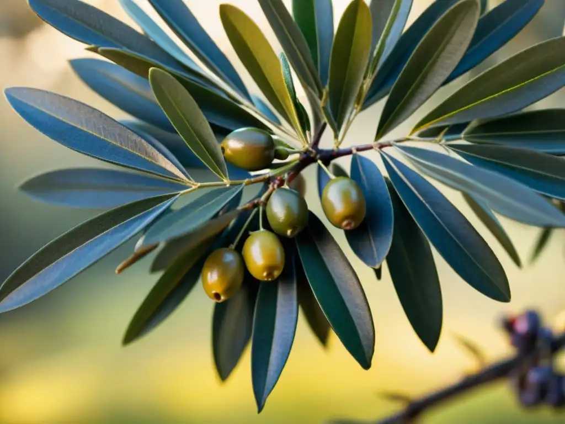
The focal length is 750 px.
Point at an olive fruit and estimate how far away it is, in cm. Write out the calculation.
Pixel: (222, 274)
Endpoints: (216, 301), (229, 249)
Apparent size = sqrt((229 - 216)**2 + (301 - 249)**2) = 54 px
Real size ~ 1.8 cm
Distance = focal length * real size / apparent size = 750 * 1.8 / 54 = 25.0 cm
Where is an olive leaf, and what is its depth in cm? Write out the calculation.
Pixel: (88, 131)
Endpoints: (5, 92), (186, 179)
Apparent size = sqrt((186 - 5)**2 + (179 - 92)**2) = 201 px
Real size ~ 6.6 cm
Distance = focal length * real size / apparent size = 750 * 6.6 / 201 = 24.6 cm
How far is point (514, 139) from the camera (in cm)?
26.6
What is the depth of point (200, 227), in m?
0.22
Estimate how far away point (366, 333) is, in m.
0.24
